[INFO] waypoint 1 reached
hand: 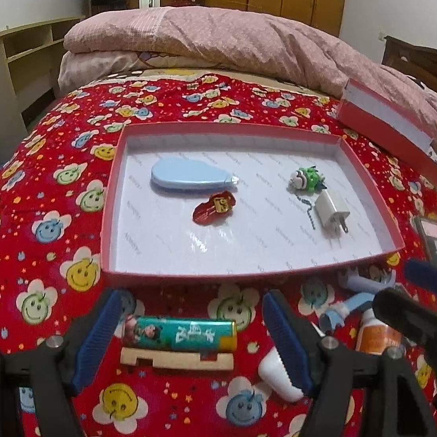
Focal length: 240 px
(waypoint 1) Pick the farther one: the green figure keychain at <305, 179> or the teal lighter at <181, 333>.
The green figure keychain.
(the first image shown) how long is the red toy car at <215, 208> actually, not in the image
About 0.042 m.
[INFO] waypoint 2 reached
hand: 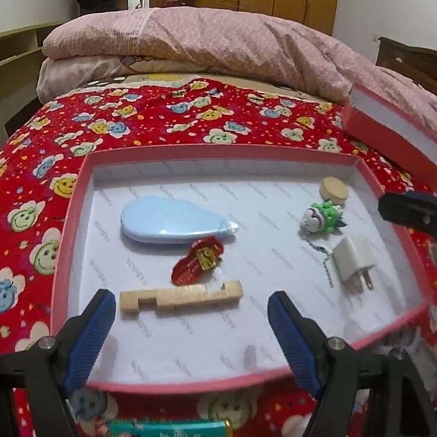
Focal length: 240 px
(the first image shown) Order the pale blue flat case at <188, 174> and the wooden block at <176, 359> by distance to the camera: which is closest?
The wooden block.
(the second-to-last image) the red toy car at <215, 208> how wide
About 0.022 m.
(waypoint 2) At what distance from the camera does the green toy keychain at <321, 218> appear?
About 0.177 m.
